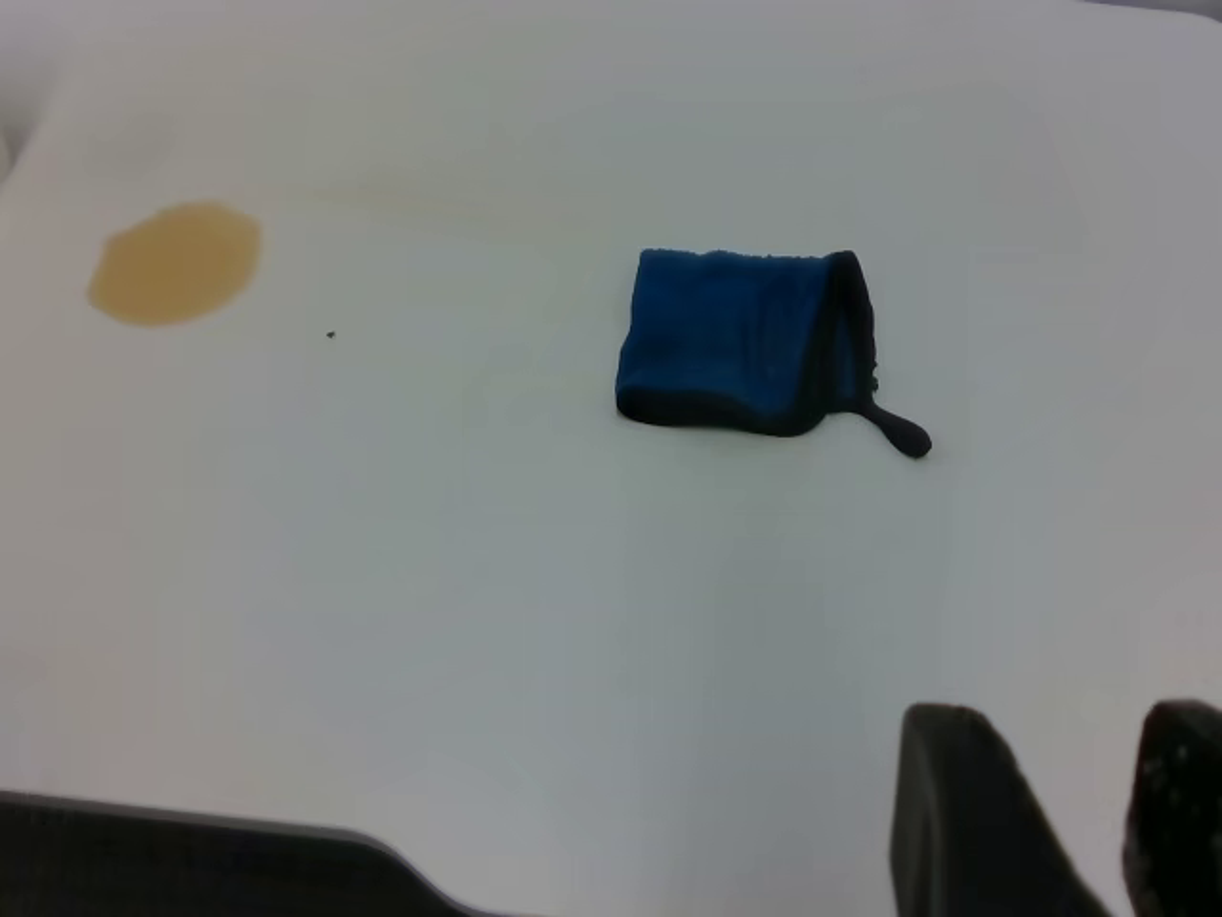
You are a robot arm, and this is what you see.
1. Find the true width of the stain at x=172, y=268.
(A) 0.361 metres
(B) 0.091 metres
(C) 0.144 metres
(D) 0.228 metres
(B)
